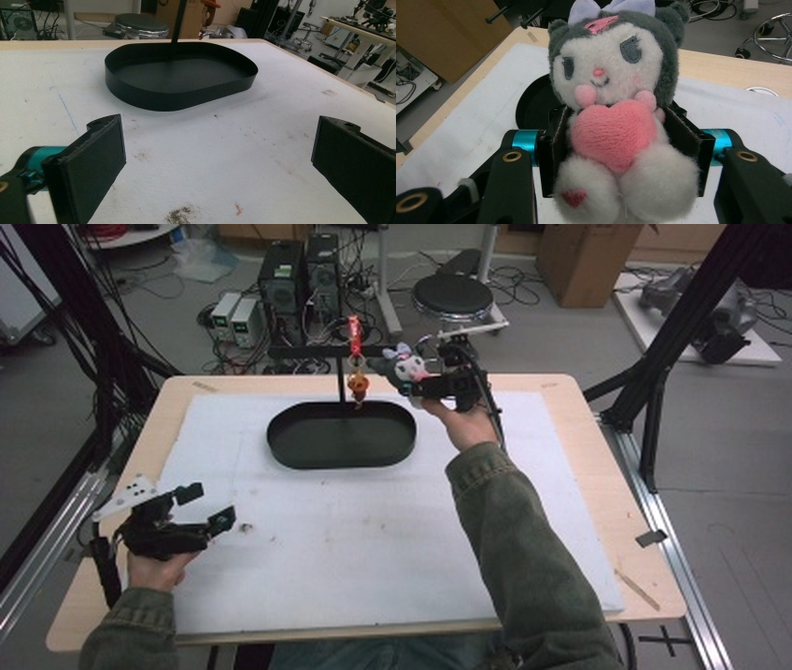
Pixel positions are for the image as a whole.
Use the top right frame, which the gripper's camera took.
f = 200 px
What is the depth value of the small plush toy at (615, 106)?
A) 7 cm
B) 11 cm
Answer: A
Along the viewing direction, how far away is the spot at pixel (730, 81)?
A) 62 cm
B) 34 cm
Answer: B
Could you work out the distance between the small plush toy at (615, 106) and the spot at pixel (701, 149)?
A) 6 cm
B) 12 cm
C) 3 cm
Answer: C
How long would a straight line from the spot at pixel (730, 81) to the spot at pixel (447, 158) be?
A) 106 cm
B) 55 cm
Answer: B
Need the closer of the spot at pixel (447, 158) and the spot at pixel (701, 113) to the camera.
A) the spot at pixel (447, 158)
B) the spot at pixel (701, 113)
Answer: B
